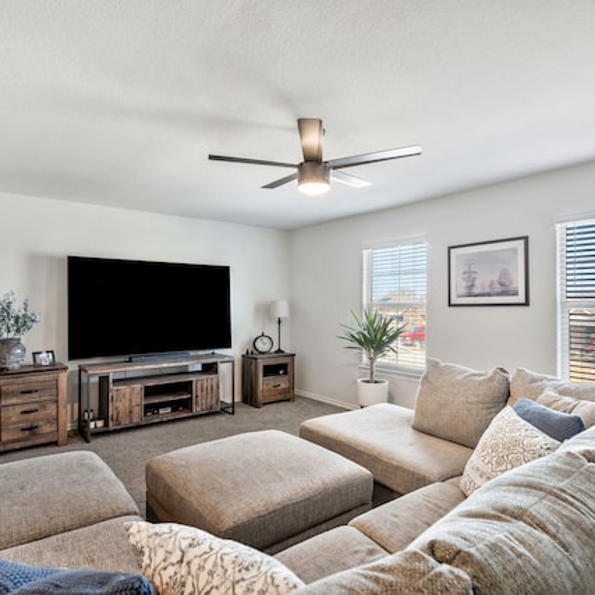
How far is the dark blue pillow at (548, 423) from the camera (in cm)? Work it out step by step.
Opposite edges: (511, 405), (585, 429)
True span ≈ 33.0 cm
Span in the image = √((585 - 511)² + (429 - 405)²) = 78 px
Focal length ≈ 420 px
Distance = focal length · true span / span in the image = 420 · 33.0 / 78 = 177.7 cm
